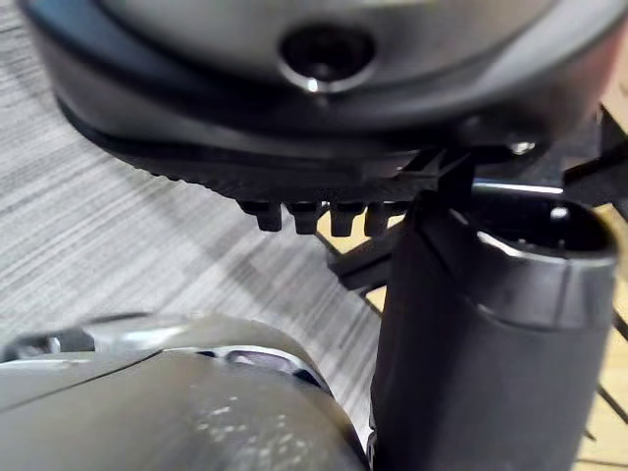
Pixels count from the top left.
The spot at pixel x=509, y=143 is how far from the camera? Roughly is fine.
Around 5 centimetres.
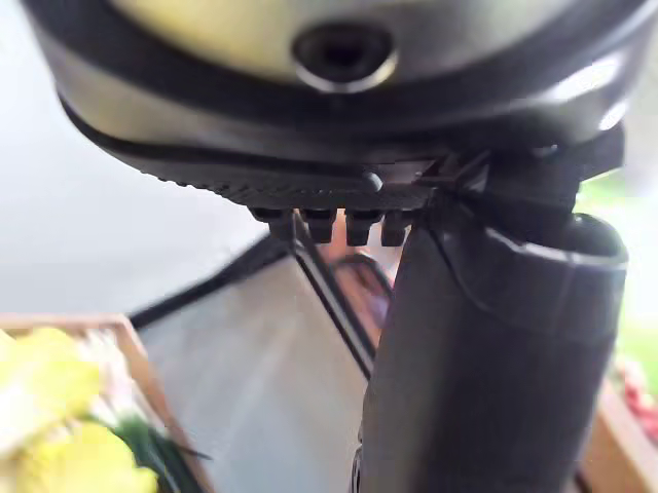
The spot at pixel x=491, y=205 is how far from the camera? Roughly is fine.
Around 5 centimetres.
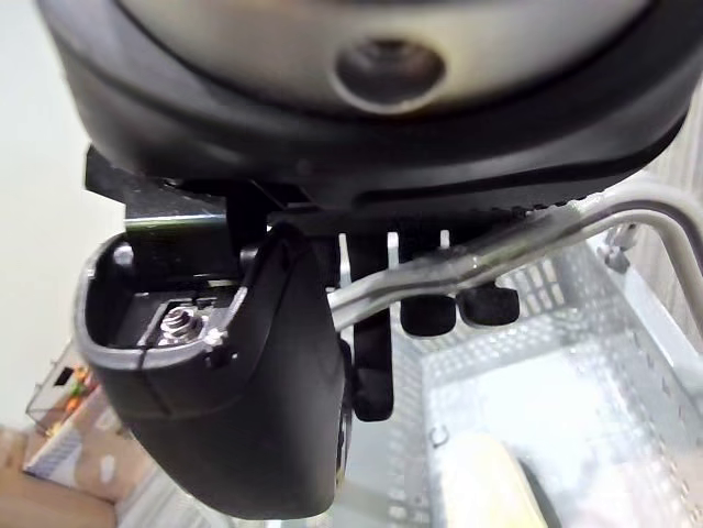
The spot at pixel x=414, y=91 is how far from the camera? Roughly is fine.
Around 4 centimetres.
